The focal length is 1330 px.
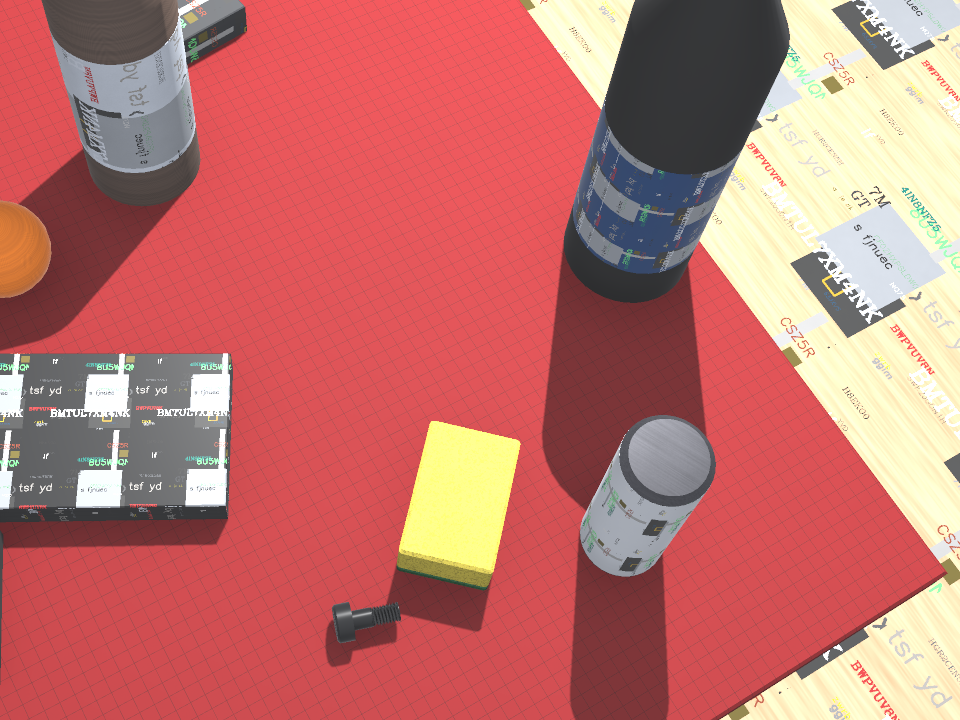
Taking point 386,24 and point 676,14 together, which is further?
point 386,24

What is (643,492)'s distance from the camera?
70.5 centimetres

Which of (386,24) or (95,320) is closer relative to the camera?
(95,320)

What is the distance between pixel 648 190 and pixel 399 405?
21.2 cm

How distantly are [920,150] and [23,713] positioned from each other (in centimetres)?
140.6

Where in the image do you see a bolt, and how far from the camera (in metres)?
[361,619], 0.776 metres

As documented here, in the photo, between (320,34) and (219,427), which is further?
(320,34)

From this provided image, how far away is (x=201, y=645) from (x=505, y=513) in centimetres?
19.4

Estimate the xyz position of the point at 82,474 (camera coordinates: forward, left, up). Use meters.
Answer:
(0.790, 0.237, -0.068)

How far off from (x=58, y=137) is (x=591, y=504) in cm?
45.1

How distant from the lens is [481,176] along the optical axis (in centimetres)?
94.4

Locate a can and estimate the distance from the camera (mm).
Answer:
[647, 494], 705 mm

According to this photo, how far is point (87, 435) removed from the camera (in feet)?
2.629

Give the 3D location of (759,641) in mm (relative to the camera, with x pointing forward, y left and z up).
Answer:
(812, -171, -172)

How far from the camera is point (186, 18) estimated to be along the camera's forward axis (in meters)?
0.945

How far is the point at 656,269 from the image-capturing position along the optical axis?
2.858 feet

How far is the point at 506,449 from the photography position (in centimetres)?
81.2

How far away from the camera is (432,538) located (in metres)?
0.782

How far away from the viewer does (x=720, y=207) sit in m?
1.692
